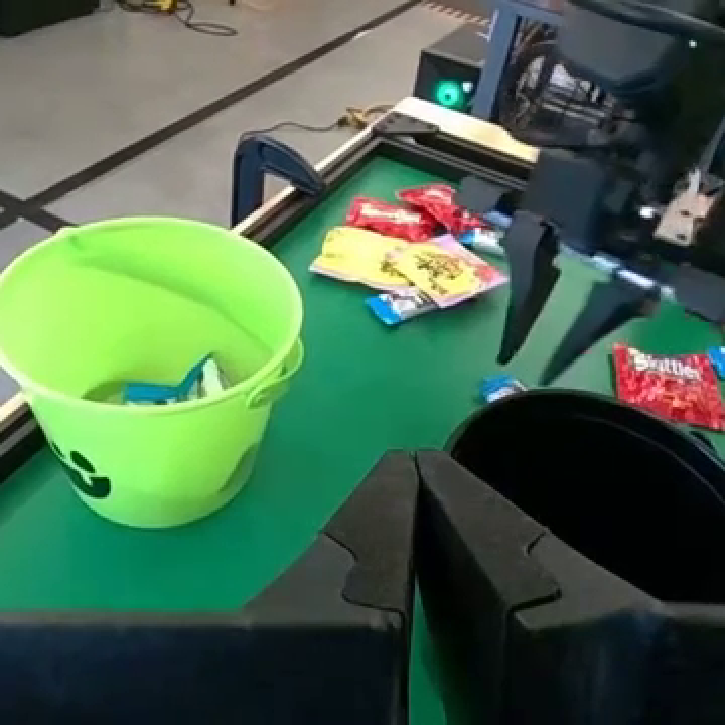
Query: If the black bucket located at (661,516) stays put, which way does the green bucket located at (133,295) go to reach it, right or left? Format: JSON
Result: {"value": "right"}
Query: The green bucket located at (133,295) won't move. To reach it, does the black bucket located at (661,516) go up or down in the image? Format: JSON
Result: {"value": "up"}
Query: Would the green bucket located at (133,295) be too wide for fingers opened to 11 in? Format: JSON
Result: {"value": false}
